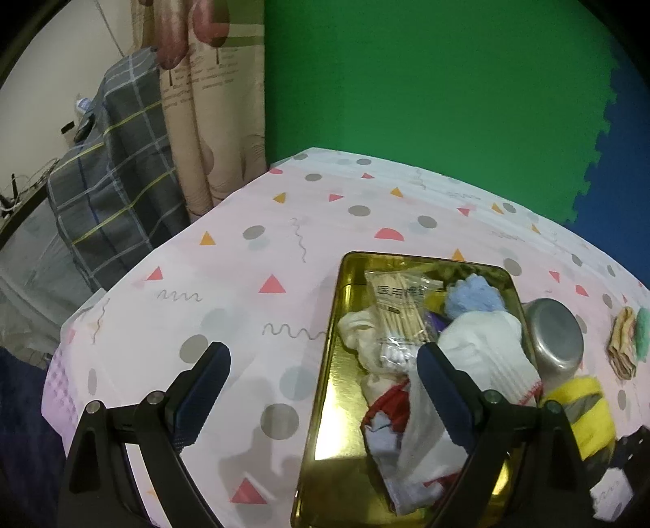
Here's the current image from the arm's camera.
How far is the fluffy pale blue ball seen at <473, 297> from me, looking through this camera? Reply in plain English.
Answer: From where the picture was taken, the fluffy pale blue ball seen at <473, 297> is about 20.3 centimeters away.
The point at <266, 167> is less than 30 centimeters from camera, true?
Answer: No
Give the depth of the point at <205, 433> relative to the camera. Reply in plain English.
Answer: The picture puts the point at <205, 433> at a depth of 16.5 centimeters.
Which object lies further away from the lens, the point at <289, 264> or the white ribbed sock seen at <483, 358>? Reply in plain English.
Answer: Of the point at <289, 264> and the white ribbed sock seen at <483, 358>, the more distant from the viewpoint is the point at <289, 264>.
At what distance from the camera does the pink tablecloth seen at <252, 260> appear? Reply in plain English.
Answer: The range from the camera to the pink tablecloth seen at <252, 260> is 30.2 centimeters.
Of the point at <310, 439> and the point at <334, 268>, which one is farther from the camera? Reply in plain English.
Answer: Of the point at <334, 268> and the point at <310, 439>, the camera is farther from the point at <334, 268>.
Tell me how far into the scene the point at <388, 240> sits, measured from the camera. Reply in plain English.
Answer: As far as I can tell, the point at <388, 240> is 31.8 centimeters from the camera.
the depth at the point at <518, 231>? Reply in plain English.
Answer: The picture puts the point at <518, 231> at a depth of 33.0 centimeters.
